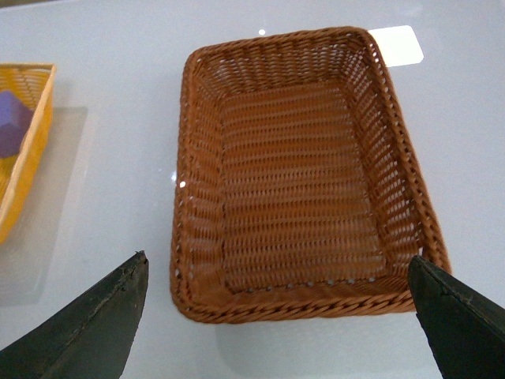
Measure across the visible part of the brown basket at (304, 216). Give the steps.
Physical span ≈ 24.0 cm
Opposite edges: (177, 183), (418, 166)
Apparent span = sqrt((418 - 177)^2 + (183 - 166)^2) = 242 px
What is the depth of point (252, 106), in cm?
44.0
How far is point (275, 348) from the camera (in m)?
0.30
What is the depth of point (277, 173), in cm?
38.9
